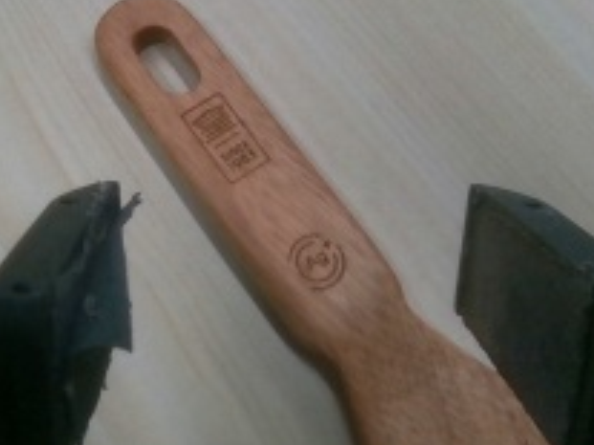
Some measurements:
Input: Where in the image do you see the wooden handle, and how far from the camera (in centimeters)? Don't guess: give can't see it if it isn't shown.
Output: (274,219), 13.7 centimetres
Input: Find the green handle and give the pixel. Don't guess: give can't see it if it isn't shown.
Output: can't see it
